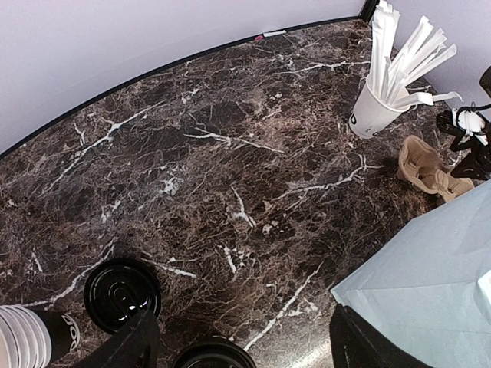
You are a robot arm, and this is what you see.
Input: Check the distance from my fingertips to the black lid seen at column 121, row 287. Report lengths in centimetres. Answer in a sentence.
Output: The black lid seen at column 121, row 287 sits 23cm from the gripper's fingertips.
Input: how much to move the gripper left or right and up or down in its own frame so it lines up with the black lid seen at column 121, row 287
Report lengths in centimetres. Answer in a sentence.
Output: The alignment correction needed for the black lid seen at column 121, row 287 in the tool frame is 14cm left and 13cm down.
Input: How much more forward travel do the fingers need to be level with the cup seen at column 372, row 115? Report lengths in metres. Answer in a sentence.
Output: Only counting the approach direction, the cup seen at column 372, row 115 is forward of the fingertip plane by 0.34m.
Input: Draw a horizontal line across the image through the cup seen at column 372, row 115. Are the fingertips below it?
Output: Yes.
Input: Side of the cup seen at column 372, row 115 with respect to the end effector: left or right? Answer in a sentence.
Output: From the hand's current position, the cup seen at column 372, row 115 is to the right.
